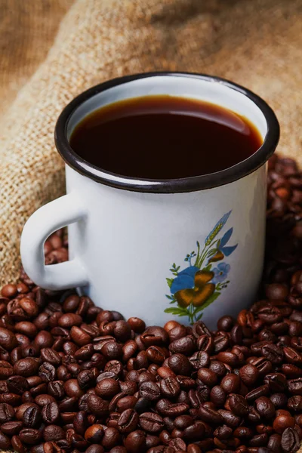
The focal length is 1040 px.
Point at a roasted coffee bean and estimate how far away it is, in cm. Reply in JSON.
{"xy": [171, 408], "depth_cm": 38.1}
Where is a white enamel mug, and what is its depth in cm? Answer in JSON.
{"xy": [159, 217], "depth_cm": 39.5}
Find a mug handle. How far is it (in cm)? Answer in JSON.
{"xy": [38, 239], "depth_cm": 40.7}
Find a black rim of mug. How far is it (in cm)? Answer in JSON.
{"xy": [166, 183], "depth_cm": 38.4}
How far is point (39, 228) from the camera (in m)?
0.406
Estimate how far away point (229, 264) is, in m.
0.415
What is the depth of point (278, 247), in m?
0.462
